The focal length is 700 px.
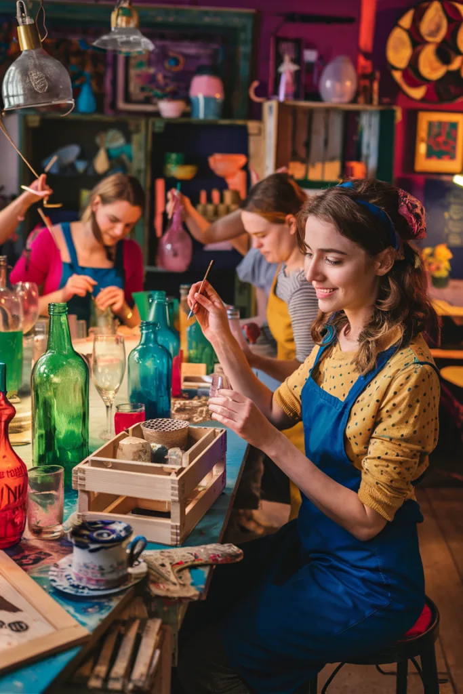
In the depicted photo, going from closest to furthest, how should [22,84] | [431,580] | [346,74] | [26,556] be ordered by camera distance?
[26,556] < [22,84] < [431,580] < [346,74]

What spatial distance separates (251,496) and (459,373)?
170 cm

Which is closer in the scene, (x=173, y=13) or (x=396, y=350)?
(x=396, y=350)

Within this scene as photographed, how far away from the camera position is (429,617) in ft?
4.91

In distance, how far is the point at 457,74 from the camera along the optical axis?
5.07 m

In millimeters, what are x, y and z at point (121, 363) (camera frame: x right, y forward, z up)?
(-275, 1758, -42)

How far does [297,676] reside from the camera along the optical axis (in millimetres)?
1361

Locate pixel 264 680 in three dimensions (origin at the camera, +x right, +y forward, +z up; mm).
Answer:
(63, 1370, -651)

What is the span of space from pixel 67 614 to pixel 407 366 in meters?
0.78

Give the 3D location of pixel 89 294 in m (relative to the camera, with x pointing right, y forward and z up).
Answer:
(-0.73, 3.60, 0.27)

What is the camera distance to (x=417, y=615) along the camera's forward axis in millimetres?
1408

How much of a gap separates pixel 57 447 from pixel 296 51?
4.29m

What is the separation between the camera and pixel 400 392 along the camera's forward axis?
136 centimetres

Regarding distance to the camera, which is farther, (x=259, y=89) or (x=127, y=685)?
(x=259, y=89)

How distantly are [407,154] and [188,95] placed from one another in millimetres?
1660

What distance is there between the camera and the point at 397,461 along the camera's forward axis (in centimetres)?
131

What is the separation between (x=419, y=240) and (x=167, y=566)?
95 centimetres

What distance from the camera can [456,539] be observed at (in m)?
3.33

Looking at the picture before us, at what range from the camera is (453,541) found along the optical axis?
10.8ft

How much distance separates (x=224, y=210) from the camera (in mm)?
5094

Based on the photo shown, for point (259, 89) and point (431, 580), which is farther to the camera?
point (259, 89)

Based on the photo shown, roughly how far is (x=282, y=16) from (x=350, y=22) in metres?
0.49

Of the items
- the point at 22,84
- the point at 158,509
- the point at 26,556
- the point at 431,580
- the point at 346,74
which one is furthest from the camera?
the point at 346,74
